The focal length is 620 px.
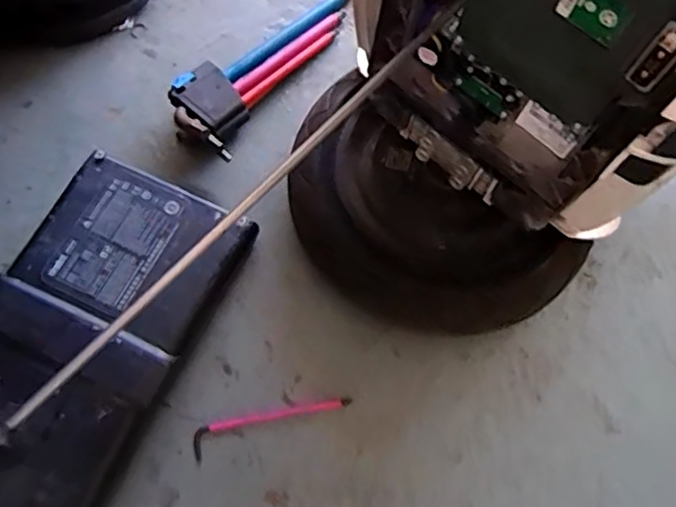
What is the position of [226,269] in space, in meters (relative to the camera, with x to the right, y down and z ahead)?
(-0.089, 0.013, 0.491)

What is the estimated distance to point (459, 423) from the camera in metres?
0.487

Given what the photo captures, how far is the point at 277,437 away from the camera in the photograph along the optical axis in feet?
1.577

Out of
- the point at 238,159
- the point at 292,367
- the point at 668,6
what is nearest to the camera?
the point at 668,6

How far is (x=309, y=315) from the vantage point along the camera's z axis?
0.515 m

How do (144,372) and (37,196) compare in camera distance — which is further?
(37,196)

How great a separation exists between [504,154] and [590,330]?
7.73 inches

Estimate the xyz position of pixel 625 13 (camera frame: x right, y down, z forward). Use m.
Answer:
(0.128, -0.107, 0.283)

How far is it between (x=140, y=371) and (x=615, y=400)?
0.368 m

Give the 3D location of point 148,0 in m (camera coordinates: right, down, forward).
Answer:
(-0.189, -0.252, 0.610)

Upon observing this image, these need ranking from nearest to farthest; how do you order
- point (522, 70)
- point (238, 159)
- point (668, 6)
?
1. point (668, 6)
2. point (522, 70)
3. point (238, 159)

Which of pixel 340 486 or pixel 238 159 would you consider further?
pixel 238 159

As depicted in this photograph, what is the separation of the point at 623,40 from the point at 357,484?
348mm

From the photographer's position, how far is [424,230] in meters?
0.474

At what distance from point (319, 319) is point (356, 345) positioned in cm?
3.7

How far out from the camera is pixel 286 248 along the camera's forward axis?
1.737 feet

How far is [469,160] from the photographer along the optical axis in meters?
0.435

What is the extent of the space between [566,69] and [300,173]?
21.8 cm

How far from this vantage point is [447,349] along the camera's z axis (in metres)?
0.507

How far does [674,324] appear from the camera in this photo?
1.736 ft

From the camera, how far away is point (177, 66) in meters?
0.590

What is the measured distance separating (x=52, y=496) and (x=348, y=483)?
212 millimetres

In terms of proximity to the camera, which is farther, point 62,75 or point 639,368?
point 62,75
